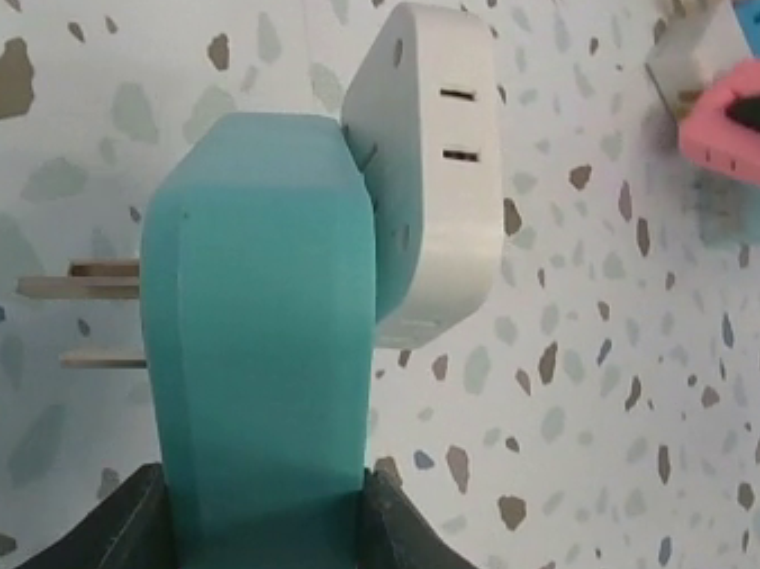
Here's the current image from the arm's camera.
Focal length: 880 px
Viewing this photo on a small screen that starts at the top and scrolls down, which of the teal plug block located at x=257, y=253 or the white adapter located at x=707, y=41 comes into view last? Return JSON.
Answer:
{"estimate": "the teal plug block"}
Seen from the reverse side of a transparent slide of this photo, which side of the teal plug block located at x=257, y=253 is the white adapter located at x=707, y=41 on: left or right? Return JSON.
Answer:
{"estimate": "left"}
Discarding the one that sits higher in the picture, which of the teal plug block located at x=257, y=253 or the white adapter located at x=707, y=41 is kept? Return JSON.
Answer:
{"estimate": "the teal plug block"}
